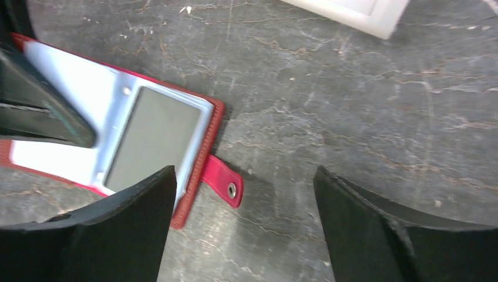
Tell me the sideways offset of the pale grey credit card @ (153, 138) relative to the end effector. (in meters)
0.070 m to the left or so.
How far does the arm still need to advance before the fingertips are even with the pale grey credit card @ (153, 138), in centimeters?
Around 4.3 cm forward.
